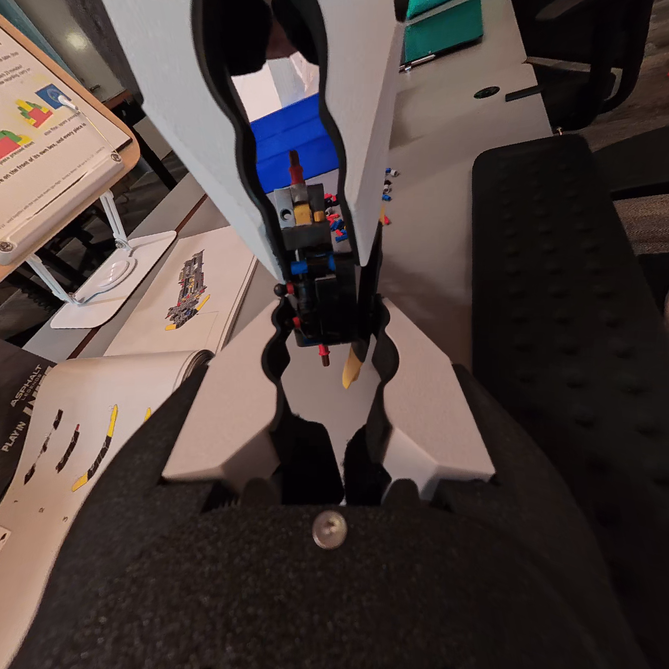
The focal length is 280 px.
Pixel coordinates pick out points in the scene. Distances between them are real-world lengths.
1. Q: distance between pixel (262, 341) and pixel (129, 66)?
My estimate is 8.4 cm.
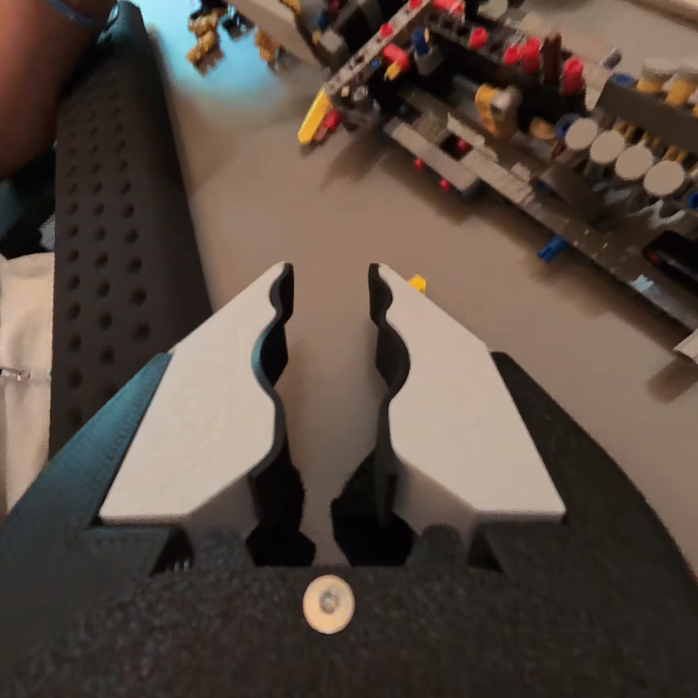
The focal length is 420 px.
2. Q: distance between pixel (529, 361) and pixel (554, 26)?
My estimate is 14.8 cm.
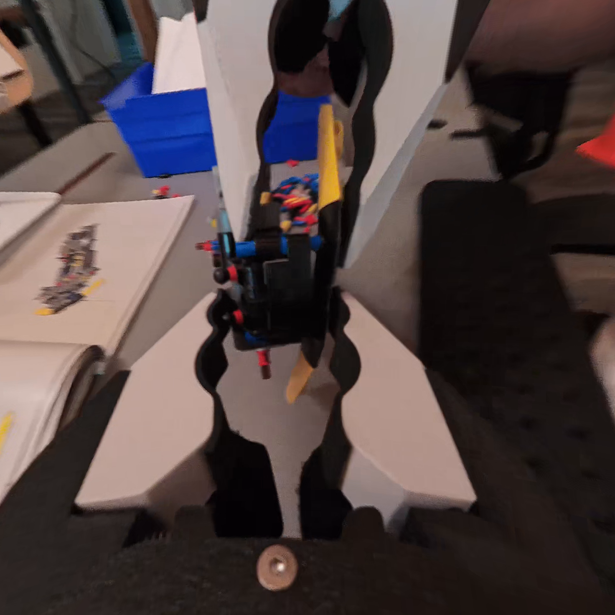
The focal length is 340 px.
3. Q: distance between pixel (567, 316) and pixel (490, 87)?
My estimate is 99.8 cm.
